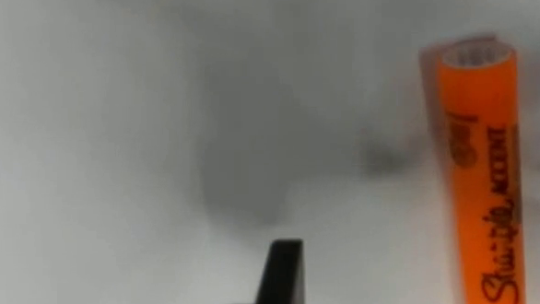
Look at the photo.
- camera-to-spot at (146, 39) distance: 161 mm
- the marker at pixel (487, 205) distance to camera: 159 mm
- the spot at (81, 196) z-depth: 180 mm
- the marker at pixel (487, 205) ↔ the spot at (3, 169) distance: 120 mm
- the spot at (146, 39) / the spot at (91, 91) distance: 19 mm
